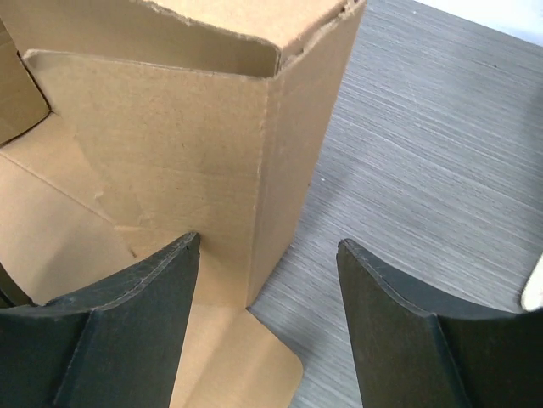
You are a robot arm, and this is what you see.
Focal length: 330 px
Sideways direction for the cardboard at (23,106) to reach alignment with the gripper, in image terms: right.
Direction to move the gripper sideways, toward the box at (185,125): left.
With the cardboard at (23,106) as reference, camera depth of the box at (185,125): closer.
